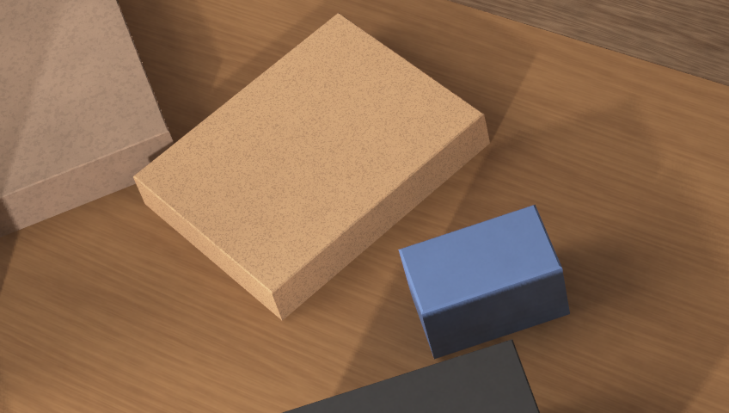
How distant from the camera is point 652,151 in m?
1.155

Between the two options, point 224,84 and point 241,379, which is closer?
point 241,379

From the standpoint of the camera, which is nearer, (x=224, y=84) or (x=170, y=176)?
(x=170, y=176)

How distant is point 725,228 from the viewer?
111.2 centimetres

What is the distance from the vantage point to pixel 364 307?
112.4 centimetres

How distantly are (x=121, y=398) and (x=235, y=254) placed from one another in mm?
107

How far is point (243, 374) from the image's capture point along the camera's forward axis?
1111 millimetres

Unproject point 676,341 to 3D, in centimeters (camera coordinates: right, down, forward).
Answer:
(17.3, 7.5, 107.2)

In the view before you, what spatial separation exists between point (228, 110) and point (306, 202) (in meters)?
0.094

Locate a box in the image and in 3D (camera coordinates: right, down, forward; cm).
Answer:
[312, 163], at (-3.1, -2.6, 115.9)

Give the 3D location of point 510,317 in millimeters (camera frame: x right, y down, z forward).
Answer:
(82, 62, 1081)

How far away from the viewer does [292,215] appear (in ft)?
3.733

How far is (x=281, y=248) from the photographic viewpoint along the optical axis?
1.124 m

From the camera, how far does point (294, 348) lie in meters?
1.116

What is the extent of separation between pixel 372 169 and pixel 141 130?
0.152m

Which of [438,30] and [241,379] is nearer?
[241,379]

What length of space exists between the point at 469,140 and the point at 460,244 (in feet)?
0.344

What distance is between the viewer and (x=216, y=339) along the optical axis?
1130mm
